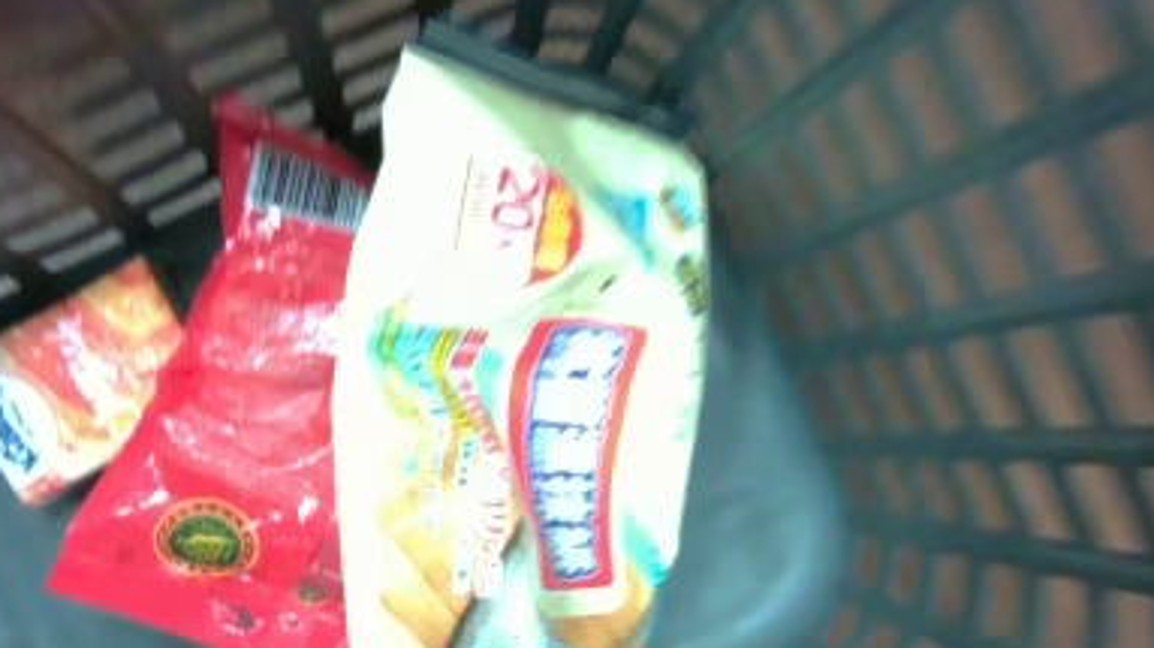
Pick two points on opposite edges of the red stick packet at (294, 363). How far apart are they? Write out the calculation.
Real size ≈ 14.7 cm
Opposite edges: (196, 640), (364, 168)
Apparent size = √((364 − 196)² + (640 − 168)²) = 501 px
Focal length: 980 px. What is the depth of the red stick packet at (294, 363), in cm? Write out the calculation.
Distance from the camera = focal length × real size ÷ apparent size = 980 × 14.7 ÷ 501 = 28.8 cm
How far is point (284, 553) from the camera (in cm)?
28.3
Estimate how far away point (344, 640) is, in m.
0.294
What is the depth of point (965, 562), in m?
0.285
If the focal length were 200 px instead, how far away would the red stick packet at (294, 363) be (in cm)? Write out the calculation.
Distance from the camera = focal length × real size ÷ apparent size = 200 × 14.7 ÷ 501 = 5.9 cm
